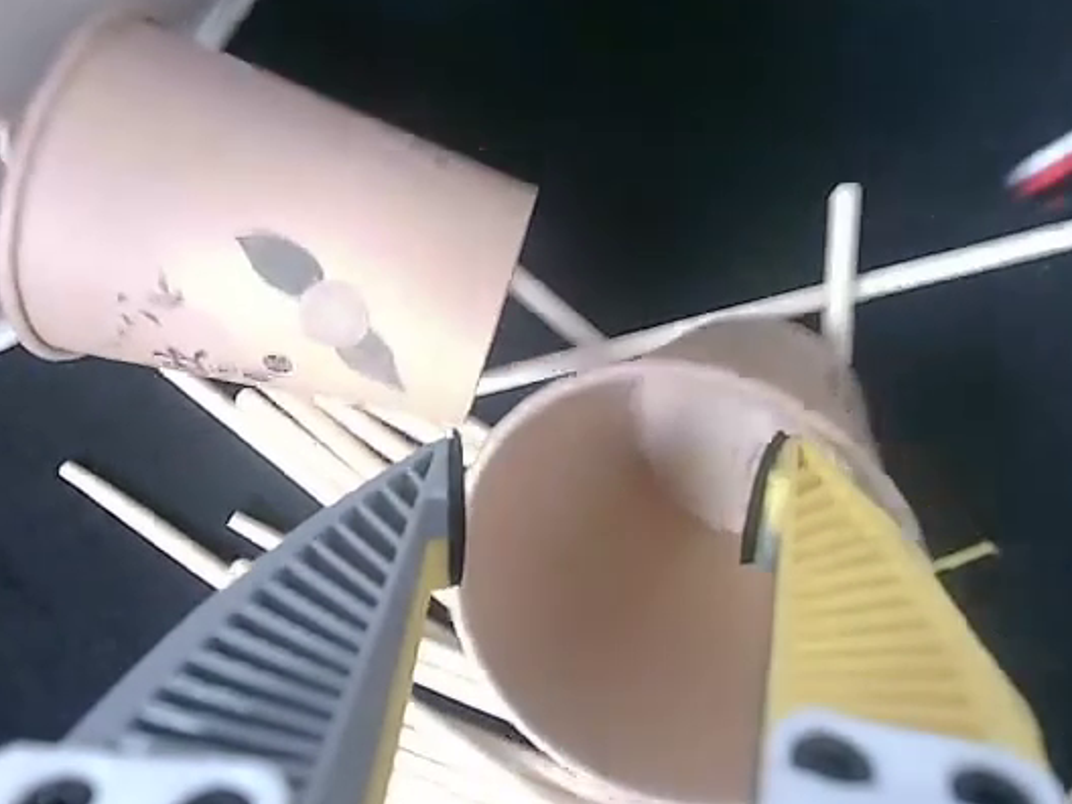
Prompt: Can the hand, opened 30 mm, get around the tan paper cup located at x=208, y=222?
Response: nope

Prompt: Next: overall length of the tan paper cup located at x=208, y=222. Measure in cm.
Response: 8.2 cm

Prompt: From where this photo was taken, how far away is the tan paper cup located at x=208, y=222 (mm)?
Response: 154 mm

